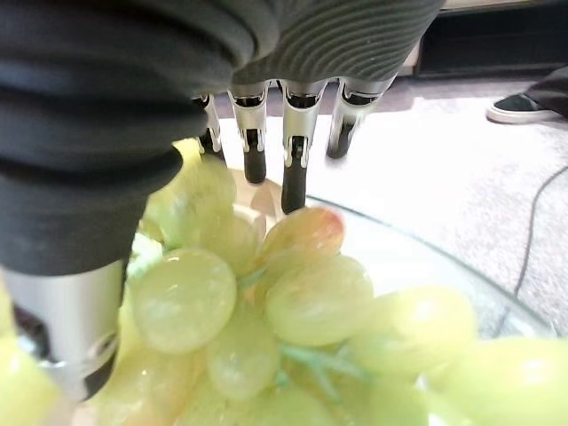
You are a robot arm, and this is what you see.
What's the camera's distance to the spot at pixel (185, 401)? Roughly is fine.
I'd estimate 10 cm.

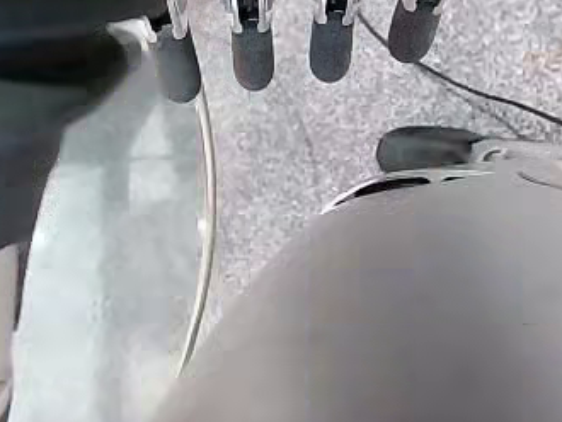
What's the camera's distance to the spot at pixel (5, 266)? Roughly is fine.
I'd estimate 6 cm.

